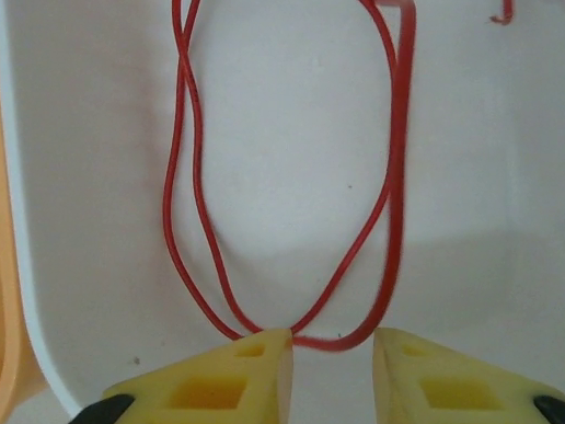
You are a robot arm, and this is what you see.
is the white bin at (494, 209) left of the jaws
no
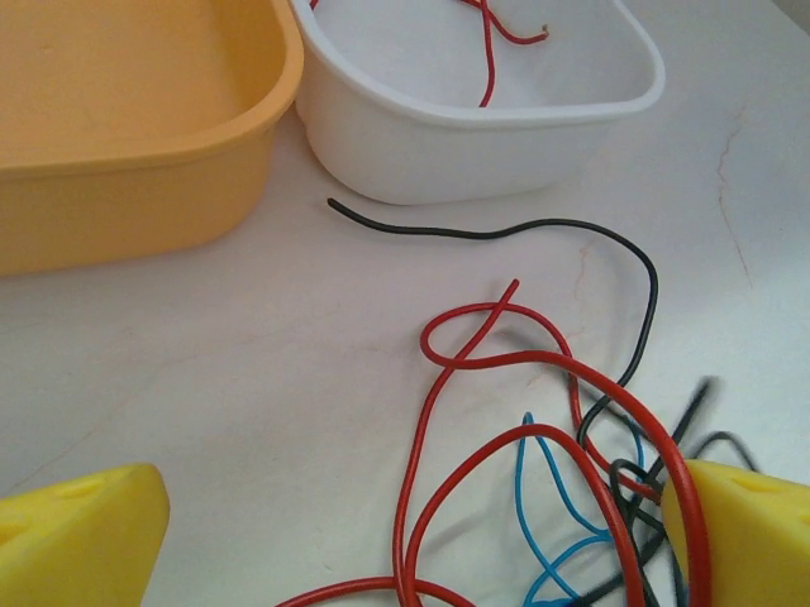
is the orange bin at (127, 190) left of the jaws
yes
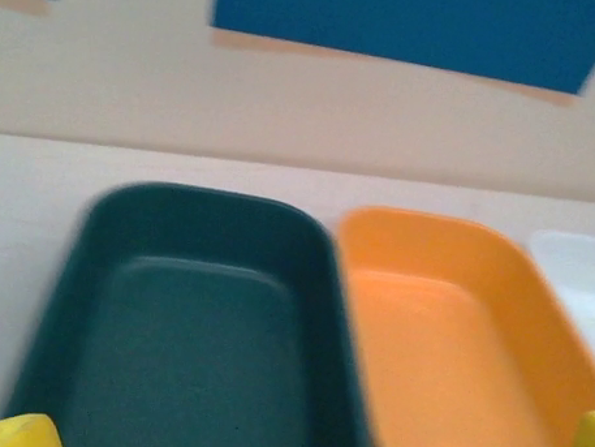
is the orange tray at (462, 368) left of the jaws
no
